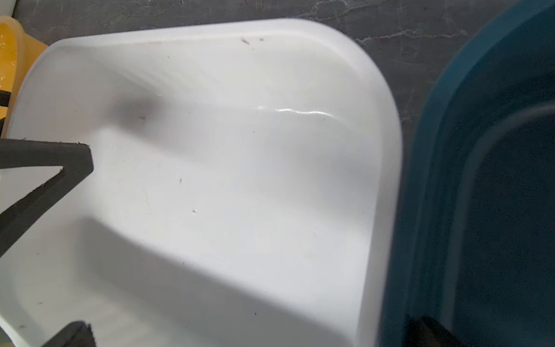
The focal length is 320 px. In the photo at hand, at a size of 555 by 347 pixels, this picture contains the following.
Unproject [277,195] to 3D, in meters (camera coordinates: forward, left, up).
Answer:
(0.181, 0.001, -0.011)

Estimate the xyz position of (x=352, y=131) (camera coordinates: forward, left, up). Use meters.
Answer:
(0.167, -0.037, 0.020)

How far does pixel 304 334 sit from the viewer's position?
0.166 meters

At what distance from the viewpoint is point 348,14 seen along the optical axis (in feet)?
0.587

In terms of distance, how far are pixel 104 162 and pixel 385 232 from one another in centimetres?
23.0

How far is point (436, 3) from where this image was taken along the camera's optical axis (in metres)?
0.161

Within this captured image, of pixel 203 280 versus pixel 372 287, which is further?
pixel 203 280

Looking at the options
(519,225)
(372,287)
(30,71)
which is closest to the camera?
(372,287)

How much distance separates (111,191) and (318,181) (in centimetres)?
16.5

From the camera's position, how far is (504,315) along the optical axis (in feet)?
0.440

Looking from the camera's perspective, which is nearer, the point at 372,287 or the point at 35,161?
the point at 372,287

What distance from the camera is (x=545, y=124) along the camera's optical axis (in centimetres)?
13.5

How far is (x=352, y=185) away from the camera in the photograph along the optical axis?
0.539 feet

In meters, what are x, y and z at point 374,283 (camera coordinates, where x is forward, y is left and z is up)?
(0.092, -0.026, -0.028)

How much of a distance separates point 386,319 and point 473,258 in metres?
0.072

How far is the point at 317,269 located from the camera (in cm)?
16.7

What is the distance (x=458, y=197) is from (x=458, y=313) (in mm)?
44

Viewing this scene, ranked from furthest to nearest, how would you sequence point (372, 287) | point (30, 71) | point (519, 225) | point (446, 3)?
point (30, 71) → point (446, 3) → point (519, 225) → point (372, 287)

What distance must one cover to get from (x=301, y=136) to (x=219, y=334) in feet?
0.378

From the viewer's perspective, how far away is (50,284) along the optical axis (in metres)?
0.202

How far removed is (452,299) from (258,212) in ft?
0.319

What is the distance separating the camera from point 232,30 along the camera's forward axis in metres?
0.127

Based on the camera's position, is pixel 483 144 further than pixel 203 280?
No
